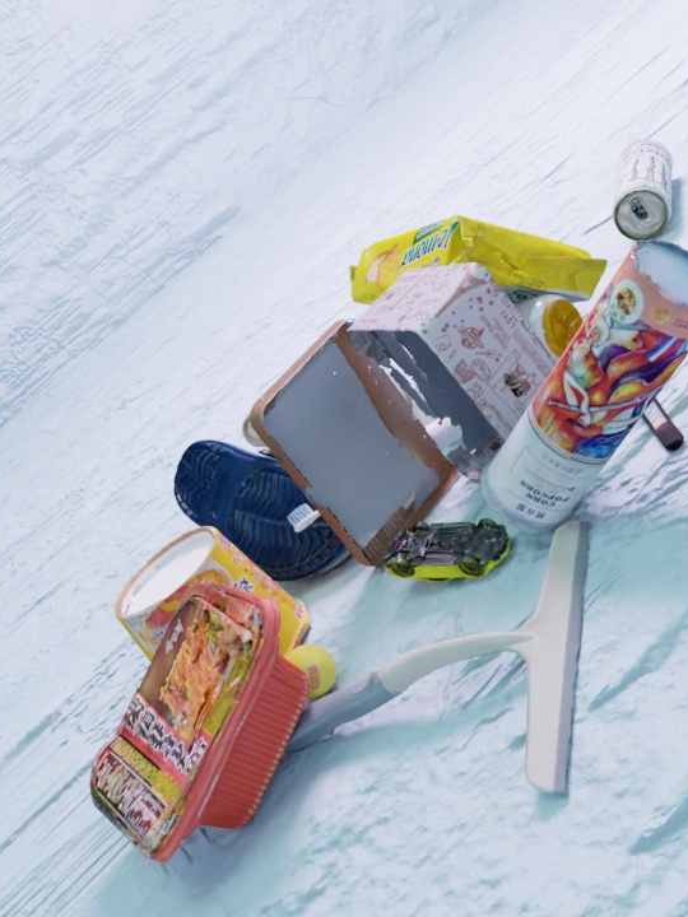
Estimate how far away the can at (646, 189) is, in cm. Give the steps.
Opposite edges: (648, 138), (639, 240)
Physical size ≈ 10.6 cm
Size in the image = √((648 − 639)² + (240 − 138)²) = 102 px
Focal length ≈ 1170 px
Depth = focal length × physical size ÷ size in the image = 1170 × 10.6 ÷ 102 = 121.6 cm
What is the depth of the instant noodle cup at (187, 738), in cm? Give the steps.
Opposite edges: (274, 602), (140, 851)
Physical size ≈ 20.1 cm
Size in the image = √((274 − 140)² + (851 − 602)²) = 283 px
Depth = focal length × physical size ÷ size in the image = 1170 × 20.1 ÷ 283 = 83.1 cm
